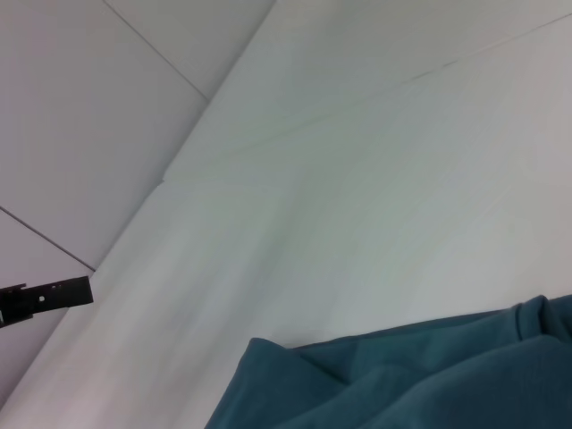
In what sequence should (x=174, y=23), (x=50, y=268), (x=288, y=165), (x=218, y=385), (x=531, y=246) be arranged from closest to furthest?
(x=531, y=246)
(x=218, y=385)
(x=288, y=165)
(x=50, y=268)
(x=174, y=23)

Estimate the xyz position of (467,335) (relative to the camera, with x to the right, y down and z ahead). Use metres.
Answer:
(0.088, 0.059, 0.271)

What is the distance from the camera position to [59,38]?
0.87m

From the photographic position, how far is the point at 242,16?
112.0 cm

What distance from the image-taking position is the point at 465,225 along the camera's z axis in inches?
12.93

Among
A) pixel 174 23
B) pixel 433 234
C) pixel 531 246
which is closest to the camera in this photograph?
pixel 531 246

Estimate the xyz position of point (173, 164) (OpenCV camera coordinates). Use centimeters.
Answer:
(-20.3, -9.2, 94.2)

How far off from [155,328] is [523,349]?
0.40m

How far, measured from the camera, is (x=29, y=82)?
83.7 centimetres

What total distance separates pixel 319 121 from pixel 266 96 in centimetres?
22.4

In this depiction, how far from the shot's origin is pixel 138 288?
2.201 feet

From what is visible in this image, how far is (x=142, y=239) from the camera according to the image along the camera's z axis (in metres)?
0.80

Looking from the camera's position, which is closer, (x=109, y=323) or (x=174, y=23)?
(x=109, y=323)

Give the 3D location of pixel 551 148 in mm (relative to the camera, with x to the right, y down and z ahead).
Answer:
(152, -40, 318)

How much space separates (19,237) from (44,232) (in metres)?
0.04

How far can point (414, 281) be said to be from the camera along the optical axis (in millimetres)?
329

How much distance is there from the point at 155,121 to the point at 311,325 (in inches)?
27.44

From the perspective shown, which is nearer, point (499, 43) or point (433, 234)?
point (433, 234)

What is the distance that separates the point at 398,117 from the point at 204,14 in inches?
28.03

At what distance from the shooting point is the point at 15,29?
0.83 meters

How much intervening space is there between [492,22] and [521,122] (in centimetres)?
15.0

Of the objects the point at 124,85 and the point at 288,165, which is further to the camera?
the point at 124,85

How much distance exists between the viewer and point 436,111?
0.43 m
